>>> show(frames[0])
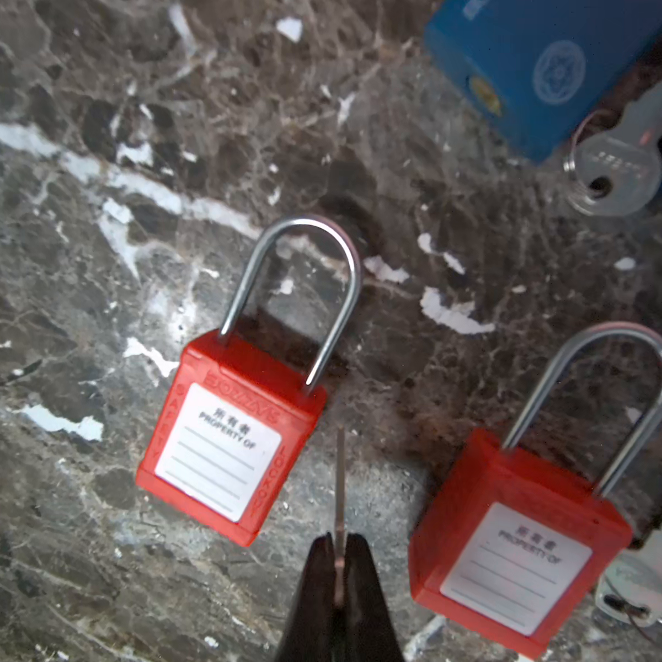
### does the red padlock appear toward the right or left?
right

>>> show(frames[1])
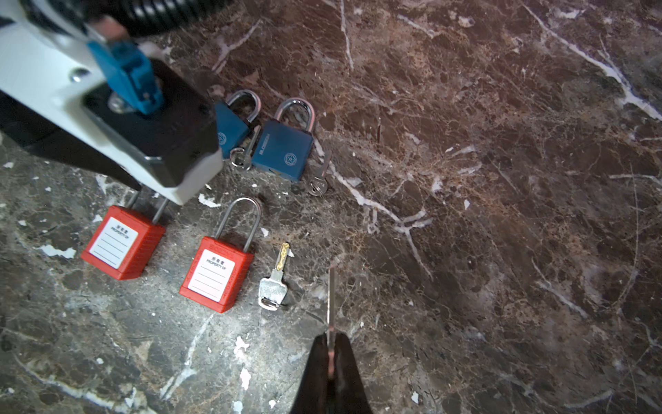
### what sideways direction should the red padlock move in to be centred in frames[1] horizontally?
right

